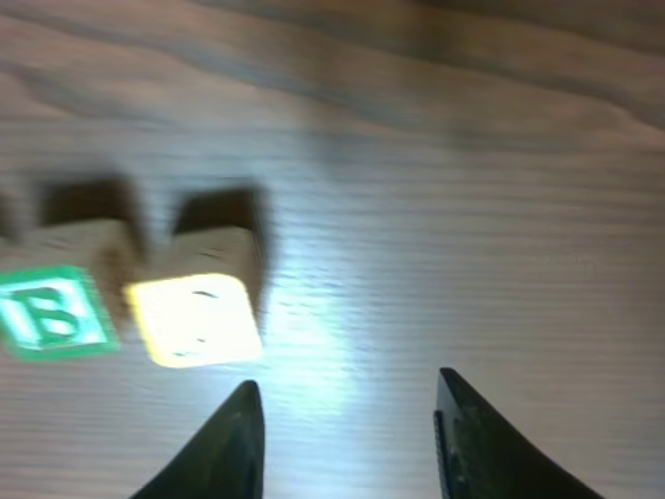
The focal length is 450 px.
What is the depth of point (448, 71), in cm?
12.9
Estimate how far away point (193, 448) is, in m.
0.067
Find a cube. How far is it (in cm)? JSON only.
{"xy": [194, 293], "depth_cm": 12.2}
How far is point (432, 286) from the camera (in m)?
0.162
